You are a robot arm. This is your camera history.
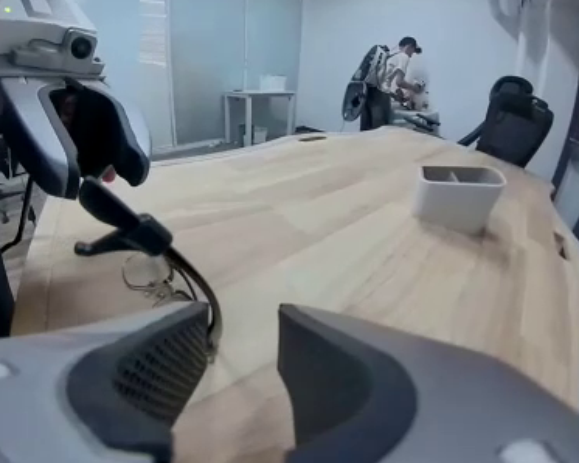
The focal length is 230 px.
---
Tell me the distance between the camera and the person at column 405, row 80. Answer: The depth is 2.84 m.
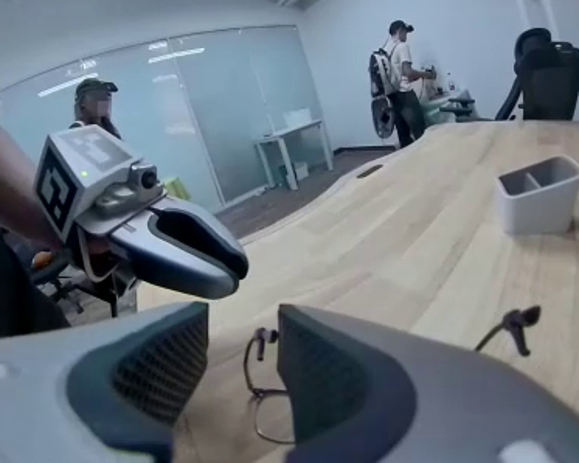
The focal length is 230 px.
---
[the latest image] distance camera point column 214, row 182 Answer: It's about 3.14 m away.
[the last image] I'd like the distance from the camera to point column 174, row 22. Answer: The camera is 2.12 m from point column 174, row 22.
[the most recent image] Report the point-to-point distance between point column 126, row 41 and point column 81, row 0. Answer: Somewhere around 0.91 m.
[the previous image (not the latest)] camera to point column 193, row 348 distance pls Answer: Around 0.09 m.
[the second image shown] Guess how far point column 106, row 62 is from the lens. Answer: Somewhere near 1.81 m.
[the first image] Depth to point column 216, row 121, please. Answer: 3.13 m or so.
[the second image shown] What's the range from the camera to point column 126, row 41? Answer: Roughly 1.85 m from the viewpoint.
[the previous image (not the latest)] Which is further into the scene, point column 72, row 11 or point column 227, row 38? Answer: I'd go with point column 227, row 38.
